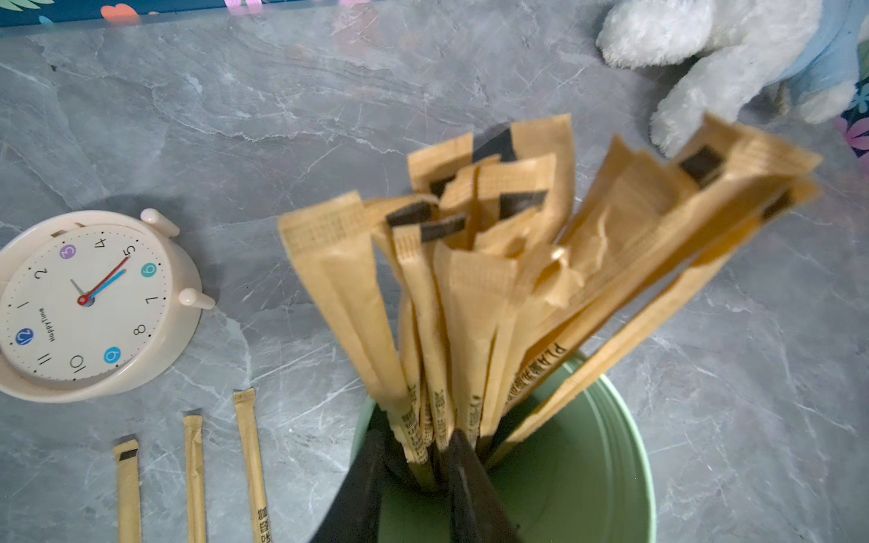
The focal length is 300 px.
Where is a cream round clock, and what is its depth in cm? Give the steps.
Position in the image: (104, 302)
Endpoints: (104, 211), (108, 394)
Span in the image = sqrt((108 - 104)^2 + (394 - 211)^2) = 183 px
Physical span ≈ 12.3 cm
Distance from the camera = focal length * physical span / span in the image = 300 * 12.3 / 183 = 20.2 cm
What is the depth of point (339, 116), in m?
0.31
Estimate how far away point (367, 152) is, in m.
0.30
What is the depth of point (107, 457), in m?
0.21
